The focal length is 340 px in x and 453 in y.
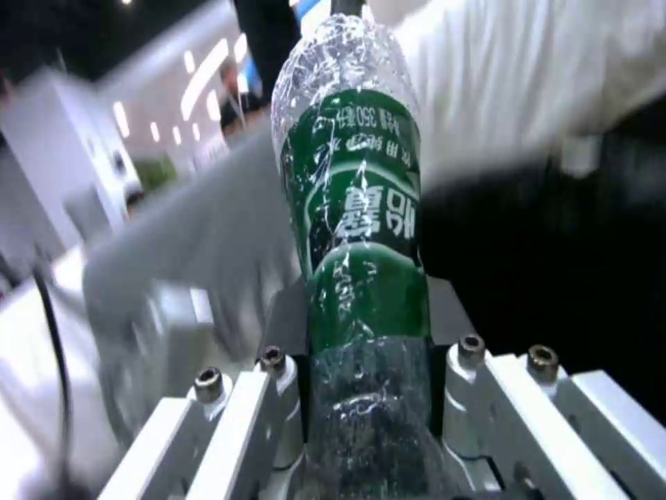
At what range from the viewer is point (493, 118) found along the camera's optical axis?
1.545 feet

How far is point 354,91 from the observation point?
0.11m

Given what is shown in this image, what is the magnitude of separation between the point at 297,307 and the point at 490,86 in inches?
18.07

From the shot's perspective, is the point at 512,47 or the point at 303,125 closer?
the point at 303,125

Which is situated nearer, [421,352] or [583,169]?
[421,352]

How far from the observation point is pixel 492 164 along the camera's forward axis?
48.0 cm

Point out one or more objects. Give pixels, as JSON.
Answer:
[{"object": "clear crushed bottle", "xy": [361, 228]}]

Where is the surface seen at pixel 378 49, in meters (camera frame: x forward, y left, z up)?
(0.120, -0.016, 0.051)

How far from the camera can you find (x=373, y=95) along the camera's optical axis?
11.1 centimetres

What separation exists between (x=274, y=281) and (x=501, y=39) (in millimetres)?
396

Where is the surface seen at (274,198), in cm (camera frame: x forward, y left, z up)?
(46.1, 7.7, 4.7)

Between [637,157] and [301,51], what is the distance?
25.93 inches

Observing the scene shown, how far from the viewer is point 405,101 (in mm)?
118

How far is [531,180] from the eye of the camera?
20.17 inches

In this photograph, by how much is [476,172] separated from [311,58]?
0.42 metres

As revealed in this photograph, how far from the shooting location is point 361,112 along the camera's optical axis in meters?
0.11

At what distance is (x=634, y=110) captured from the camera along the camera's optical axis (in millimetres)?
518
